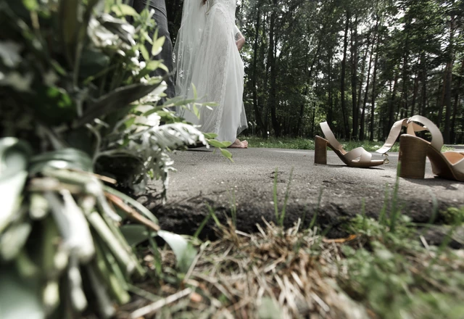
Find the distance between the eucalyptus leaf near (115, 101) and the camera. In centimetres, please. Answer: around 28.7 centimetres
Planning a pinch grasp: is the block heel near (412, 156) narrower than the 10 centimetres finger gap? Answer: yes
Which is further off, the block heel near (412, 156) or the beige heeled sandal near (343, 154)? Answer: the beige heeled sandal
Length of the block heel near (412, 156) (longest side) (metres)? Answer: around 0.077 metres
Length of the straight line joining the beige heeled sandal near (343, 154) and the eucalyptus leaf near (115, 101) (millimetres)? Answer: around 642 millimetres
